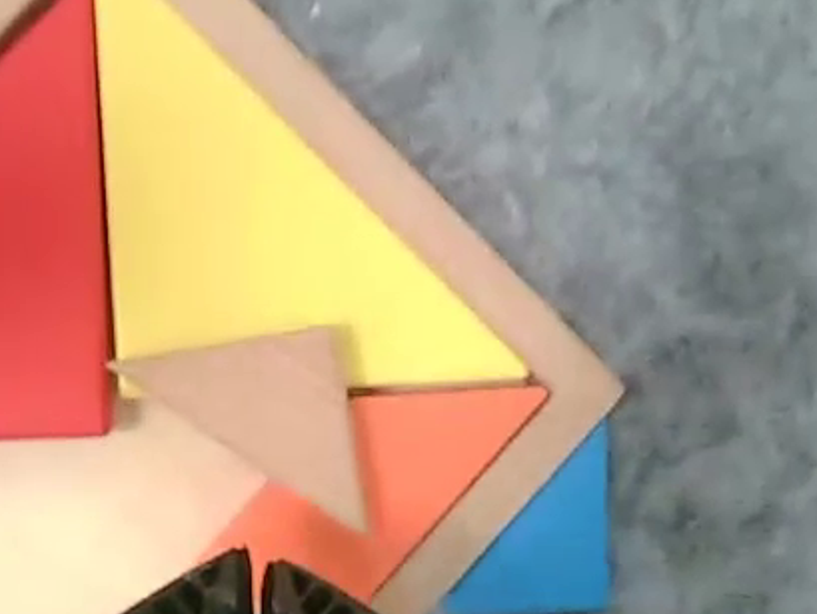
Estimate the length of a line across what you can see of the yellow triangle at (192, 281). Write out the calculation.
Physical size ≈ 4.4 cm
Opposite edges: (118, 354), (318, 159)
Size in the image = √((318 - 118)² + (354 - 159)²) = 279 px
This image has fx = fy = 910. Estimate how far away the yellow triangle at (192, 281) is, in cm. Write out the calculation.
Distance = focal length × physical size / size in the image = 910 × 4.4 / 279 = 14.4 cm
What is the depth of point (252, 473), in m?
0.150
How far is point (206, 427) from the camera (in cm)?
14.5
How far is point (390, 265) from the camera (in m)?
0.147
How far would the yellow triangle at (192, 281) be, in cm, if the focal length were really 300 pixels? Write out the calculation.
Distance = focal length × physical size / size in the image = 300 × 4.4 / 279 = 4.7 cm
